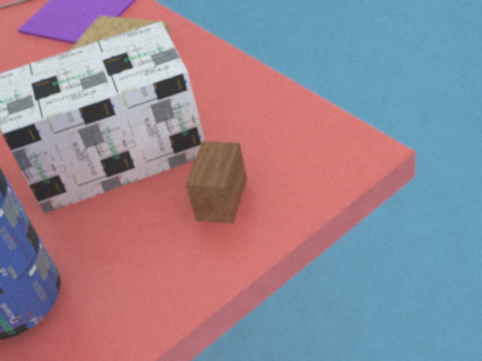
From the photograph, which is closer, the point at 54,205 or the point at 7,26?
the point at 54,205

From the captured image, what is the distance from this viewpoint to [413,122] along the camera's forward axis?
1.419m

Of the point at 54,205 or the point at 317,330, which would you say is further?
the point at 317,330

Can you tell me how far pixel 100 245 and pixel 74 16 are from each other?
29.8 centimetres

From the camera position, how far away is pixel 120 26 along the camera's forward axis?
2.070 ft

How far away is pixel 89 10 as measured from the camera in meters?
0.694

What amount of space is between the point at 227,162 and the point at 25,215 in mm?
134

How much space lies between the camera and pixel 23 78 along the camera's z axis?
19.47 inches

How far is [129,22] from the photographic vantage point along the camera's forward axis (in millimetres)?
634

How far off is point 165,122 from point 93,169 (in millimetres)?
61

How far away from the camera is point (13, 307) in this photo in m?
0.420

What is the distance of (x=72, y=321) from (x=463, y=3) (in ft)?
4.831

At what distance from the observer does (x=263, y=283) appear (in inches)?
17.95

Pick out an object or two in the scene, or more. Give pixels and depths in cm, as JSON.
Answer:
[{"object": "box", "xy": [100, 116], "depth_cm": 47.3}]

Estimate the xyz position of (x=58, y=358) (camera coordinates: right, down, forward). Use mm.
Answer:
(-110, 107, 427)

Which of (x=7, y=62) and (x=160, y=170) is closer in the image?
(x=160, y=170)

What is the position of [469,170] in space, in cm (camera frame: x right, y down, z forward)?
(42.3, -1.9, 131.0)

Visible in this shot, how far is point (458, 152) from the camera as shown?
1.346 metres
